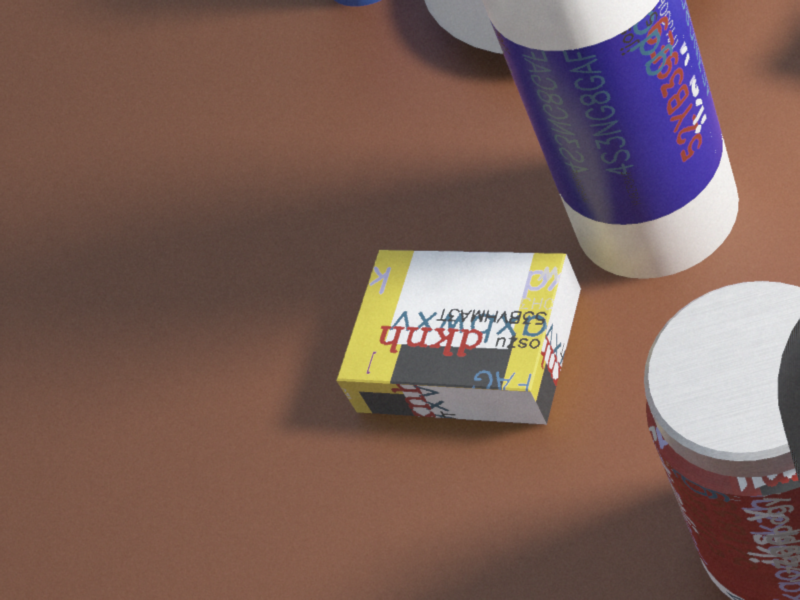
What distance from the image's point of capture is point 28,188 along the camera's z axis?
0.93 m

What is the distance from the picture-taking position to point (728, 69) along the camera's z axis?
81.6 centimetres

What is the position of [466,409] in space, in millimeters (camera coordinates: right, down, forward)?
(29, 48, 737)

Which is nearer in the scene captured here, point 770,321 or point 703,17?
point 770,321

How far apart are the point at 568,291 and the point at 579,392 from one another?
0.05 m

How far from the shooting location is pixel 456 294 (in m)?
0.75

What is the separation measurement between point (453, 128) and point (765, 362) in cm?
31.8

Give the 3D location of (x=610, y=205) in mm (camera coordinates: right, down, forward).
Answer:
(90, -40, 720)

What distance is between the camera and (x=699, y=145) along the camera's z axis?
70.9 centimetres

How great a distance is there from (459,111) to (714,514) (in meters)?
0.33

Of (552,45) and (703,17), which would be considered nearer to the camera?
(552,45)

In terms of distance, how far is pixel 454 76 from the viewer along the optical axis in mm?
874

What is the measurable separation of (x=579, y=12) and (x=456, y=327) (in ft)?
0.55

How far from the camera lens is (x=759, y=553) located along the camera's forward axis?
59.8cm

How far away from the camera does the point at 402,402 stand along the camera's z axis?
747 mm

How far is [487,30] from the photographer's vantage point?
0.87 m

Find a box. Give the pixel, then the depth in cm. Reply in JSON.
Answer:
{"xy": [461, 335], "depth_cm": 73.7}

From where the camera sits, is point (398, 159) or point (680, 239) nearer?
point (680, 239)
